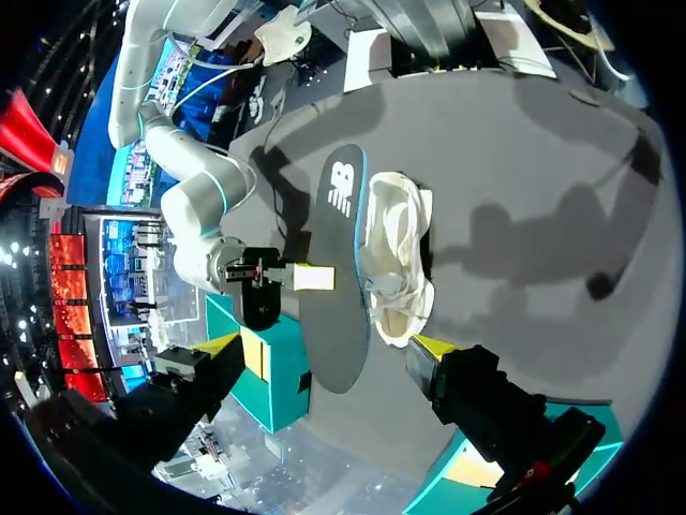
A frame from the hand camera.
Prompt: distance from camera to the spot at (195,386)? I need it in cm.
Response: about 5.8 centimetres

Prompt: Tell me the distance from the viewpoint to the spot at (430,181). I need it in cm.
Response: about 36.9 centimetres

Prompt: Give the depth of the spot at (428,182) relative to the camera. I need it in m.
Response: about 0.372 metres

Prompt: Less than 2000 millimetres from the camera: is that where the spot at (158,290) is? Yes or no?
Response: no

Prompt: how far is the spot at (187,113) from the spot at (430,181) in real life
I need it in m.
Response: about 2.616 metres

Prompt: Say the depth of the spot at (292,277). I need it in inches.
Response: about 9.0 inches

